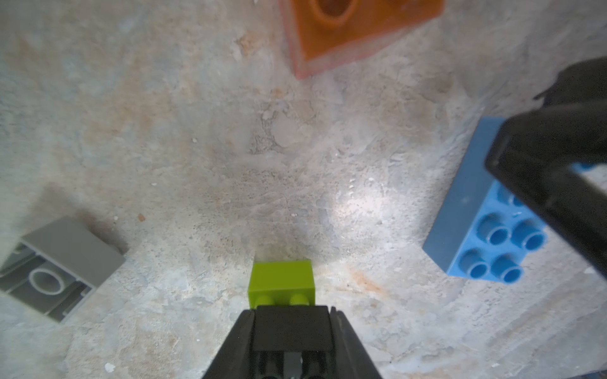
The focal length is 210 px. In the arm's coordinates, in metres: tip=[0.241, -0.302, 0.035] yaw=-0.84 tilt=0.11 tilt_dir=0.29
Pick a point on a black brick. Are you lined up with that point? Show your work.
Black brick: pixel (291, 328)
Spot straight below the gripper: (293, 283)
Offset right in the image ≈ -0.002 m
Offset up in the image ≈ 0.011 m, ignoring height (the point only appears below the landing spot because of the viewpoint)
Image right, in the arm's axes = (cos(yaw), sin(yaw)) = (cos(-0.84), sin(-0.84)) = (0.667, -0.745)
Image up, in the arm's axes = (-sin(yaw), cos(yaw)) = (0.745, 0.667)
Move = offset right × image right + offset up × image up = -0.002 × (0.667, -0.745) + 0.011 × (0.745, 0.667) = (0.007, 0.009) m
Target = tip + move = (0.241, -0.302) + (0.007, 0.009) = (0.248, -0.293) m
Distance to move = √(0.007² + 0.009²) = 0.011 m
Lined up (within 0.02 m)? 0.011 < 0.02, so yes
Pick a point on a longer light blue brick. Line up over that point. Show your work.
Longer light blue brick: pixel (475, 223)
Spot straight below the gripper: (293, 283)
Offset right in the image ≈ 0.071 m
Offset up in the image ≈ 0.044 m
Image right, in the arm's axes = (cos(yaw), sin(yaw)) = (cos(-0.84), sin(-0.84)) = (0.667, -0.745)
Image up, in the arm's axes = (-sin(yaw), cos(yaw)) = (0.745, 0.667)
Move = offset right × image right + offset up × image up = 0.071 × (0.667, -0.745) + 0.044 × (0.745, 0.667) = (0.080, -0.024) m
Target = tip + move = (0.241, -0.302) + (0.080, -0.024) = (0.321, -0.326) m
Distance to move = √(0.080² + (-0.024)²) = 0.084 m
Already lined up (within 0.02 m)? 0.084 ≥ 0.02, so no
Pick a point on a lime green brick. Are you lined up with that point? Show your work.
Lime green brick: pixel (281, 284)
Spot straight below the gripper: (293, 283)
Offset right in the image ≈ -0.006 m
Offset up in the image ≈ 0.013 m
Image right, in the arm's axes = (cos(yaw), sin(yaw)) = (cos(-0.84), sin(-0.84)) = (0.667, -0.745)
Image up, in the arm's axes = (-sin(yaw), cos(yaw)) = (0.745, 0.667)
Move = offset right × image right + offset up × image up = -0.006 × (0.667, -0.745) + 0.013 × (0.745, 0.667) = (0.006, 0.013) m
Target = tip + move = (0.241, -0.302) + (0.006, 0.013) = (0.247, -0.289) m
Distance to move = √(0.006² + 0.013²) = 0.014 m
Lined up (within 0.02 m)? 0.014 < 0.02, so yes
